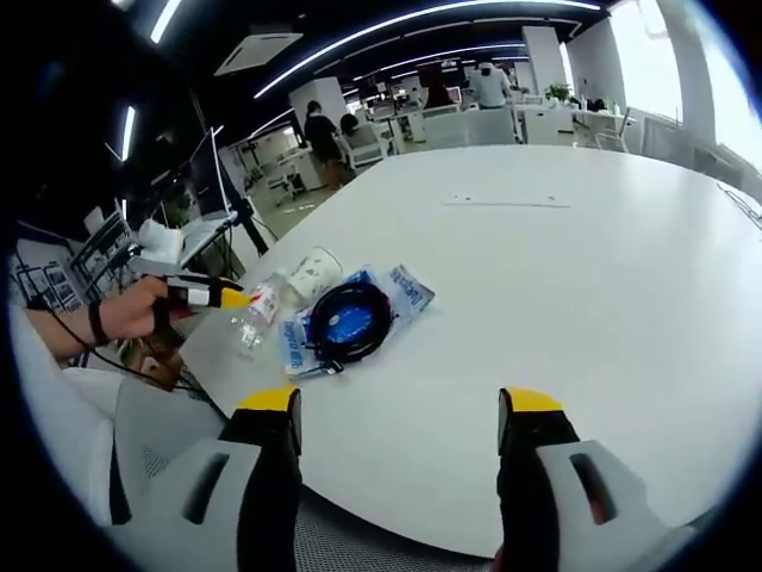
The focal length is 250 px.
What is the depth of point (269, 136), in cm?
434.3
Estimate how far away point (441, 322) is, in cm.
30.5
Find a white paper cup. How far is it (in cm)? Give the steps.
Position in the image: (318, 273)
Edges: (297, 293), (333, 257)
Apparent size = √((333 - 297)² + (293 - 257)²) = 51 px
Physical size ≈ 8.3 cm
Depth = focal length × physical size / apparent size = 250 × 8.3 / 51 = 40.7 cm
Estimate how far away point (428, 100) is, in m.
2.233
